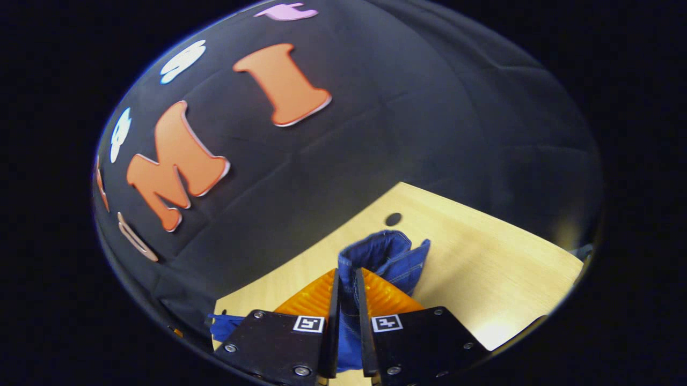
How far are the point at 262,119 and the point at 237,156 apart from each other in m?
0.095

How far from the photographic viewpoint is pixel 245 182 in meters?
0.310

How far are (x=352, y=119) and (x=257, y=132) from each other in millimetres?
197

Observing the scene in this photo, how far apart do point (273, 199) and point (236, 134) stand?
0.177 meters

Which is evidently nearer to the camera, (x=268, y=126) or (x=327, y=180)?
(x=268, y=126)

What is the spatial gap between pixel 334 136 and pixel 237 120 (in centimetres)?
20.4

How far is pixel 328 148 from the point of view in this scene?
345 mm

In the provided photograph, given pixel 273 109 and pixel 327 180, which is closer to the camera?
pixel 273 109

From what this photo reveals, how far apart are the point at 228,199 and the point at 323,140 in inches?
9.89

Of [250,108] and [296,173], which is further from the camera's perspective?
[296,173]

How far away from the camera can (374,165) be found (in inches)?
16.12

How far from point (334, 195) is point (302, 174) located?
9.9 cm

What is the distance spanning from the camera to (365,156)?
388mm

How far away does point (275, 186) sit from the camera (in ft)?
1.124

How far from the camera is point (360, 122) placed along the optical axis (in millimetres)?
341

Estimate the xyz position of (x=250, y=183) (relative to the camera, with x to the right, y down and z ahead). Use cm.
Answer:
(-19.4, -3.2, 31.6)

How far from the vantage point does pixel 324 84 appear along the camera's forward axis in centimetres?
27.6

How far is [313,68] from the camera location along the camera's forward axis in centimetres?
25.1

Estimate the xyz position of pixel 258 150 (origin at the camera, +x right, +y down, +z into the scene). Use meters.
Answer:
(-0.166, -0.101, 0.291)

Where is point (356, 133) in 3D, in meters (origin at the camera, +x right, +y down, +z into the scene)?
(0.026, -0.158, 0.350)

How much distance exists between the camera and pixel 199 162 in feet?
0.824
